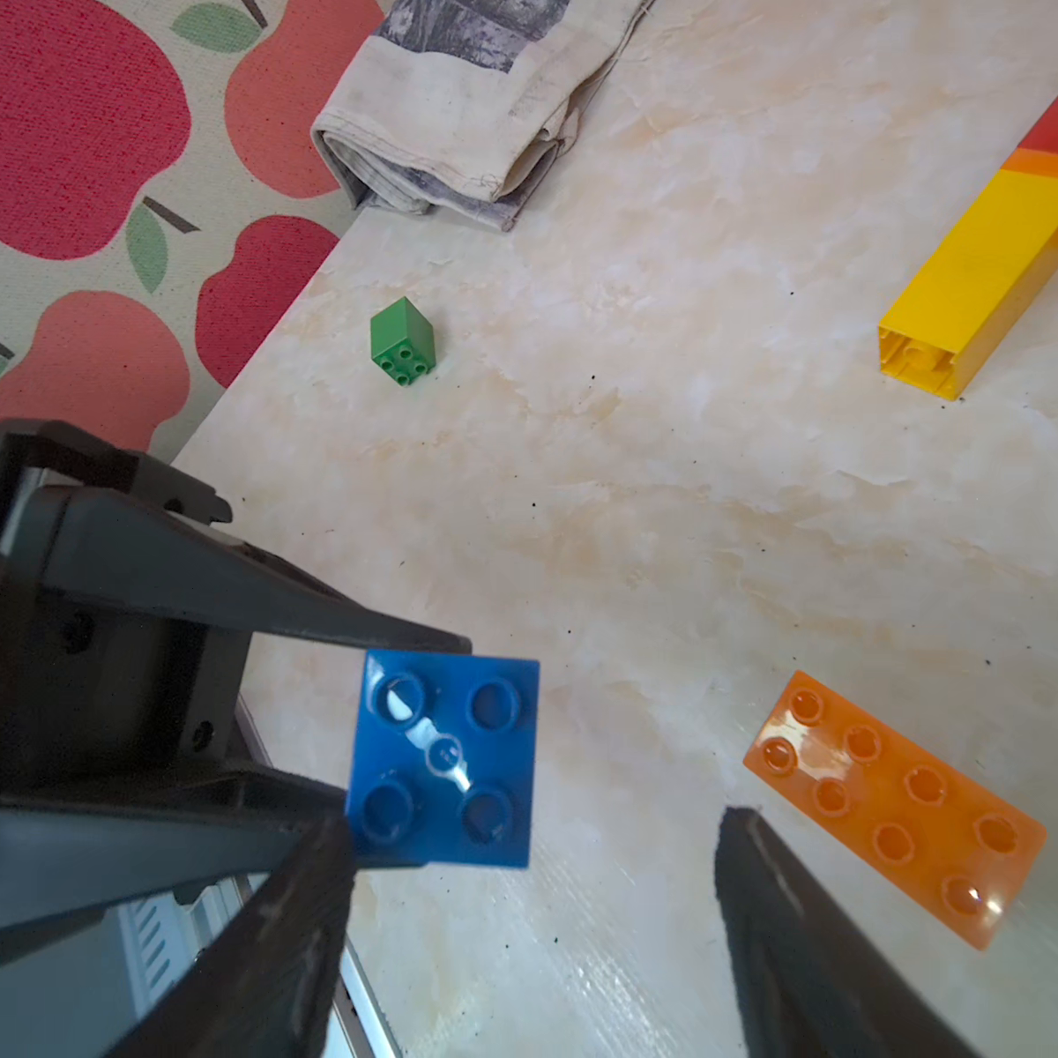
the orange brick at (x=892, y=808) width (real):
3 cm
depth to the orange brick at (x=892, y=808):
16 cm
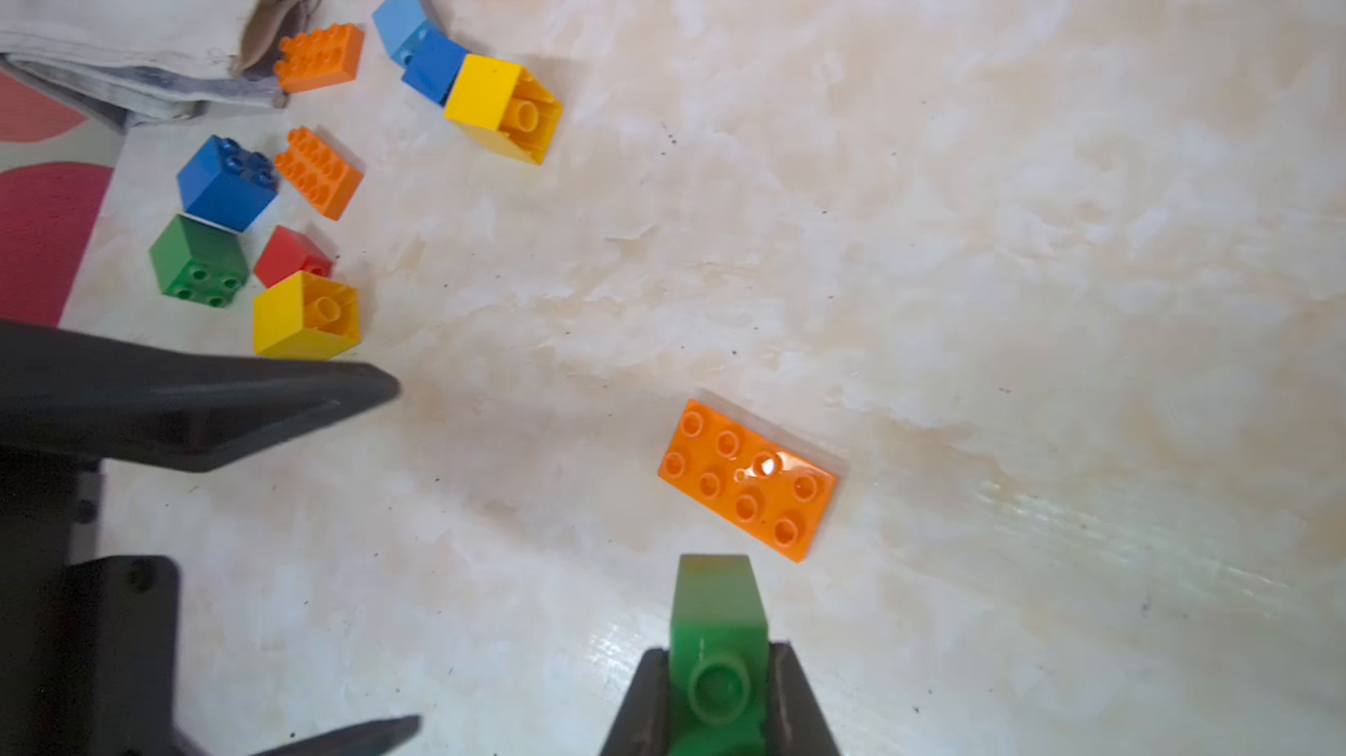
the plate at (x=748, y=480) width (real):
3 cm
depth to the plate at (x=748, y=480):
20 cm
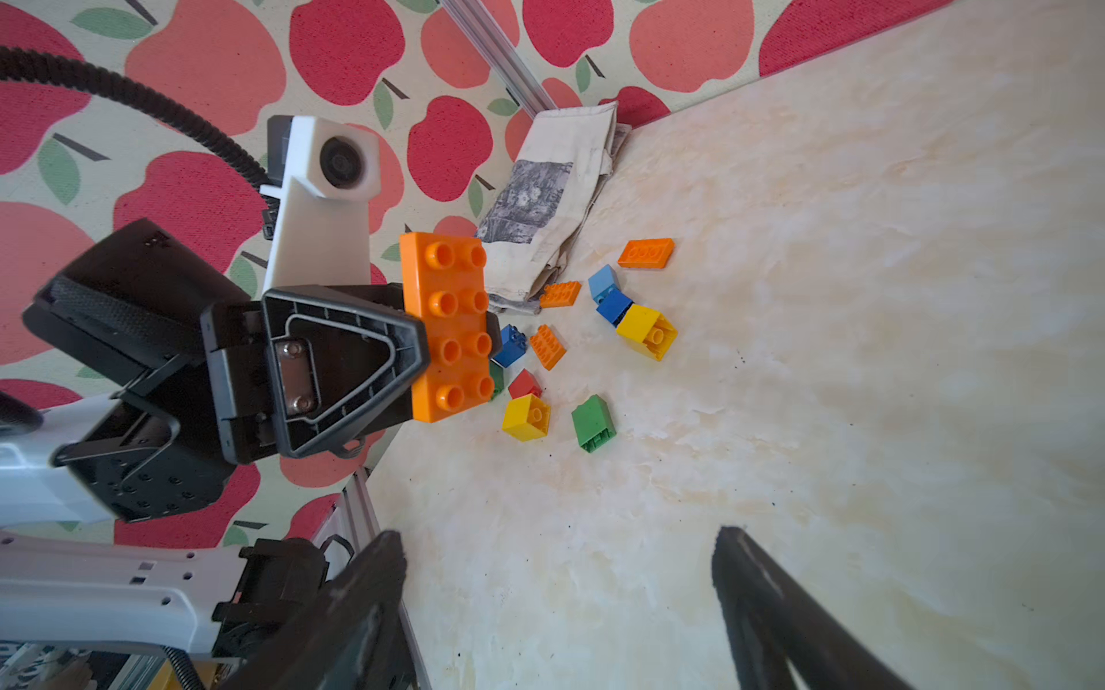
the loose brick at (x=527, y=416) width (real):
5 cm
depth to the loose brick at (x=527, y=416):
40 cm
